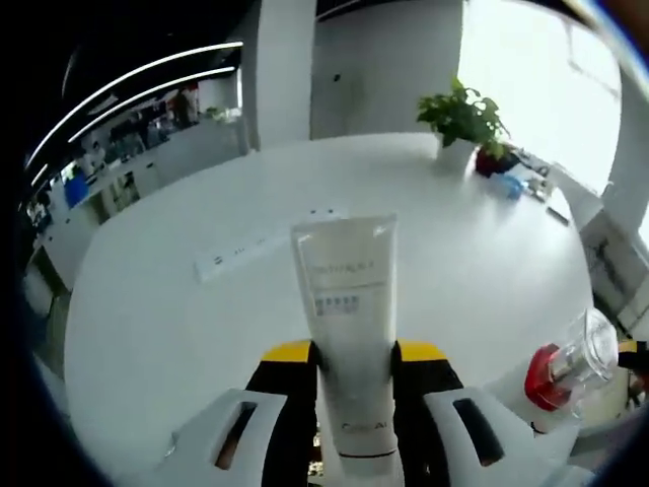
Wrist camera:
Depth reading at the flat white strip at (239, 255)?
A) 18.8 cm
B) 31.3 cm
B
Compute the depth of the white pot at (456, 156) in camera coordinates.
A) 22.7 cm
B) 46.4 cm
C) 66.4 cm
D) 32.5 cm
C
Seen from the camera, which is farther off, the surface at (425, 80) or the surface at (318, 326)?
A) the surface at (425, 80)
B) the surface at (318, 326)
A
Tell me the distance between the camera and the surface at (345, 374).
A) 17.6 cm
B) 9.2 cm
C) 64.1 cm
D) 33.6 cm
B
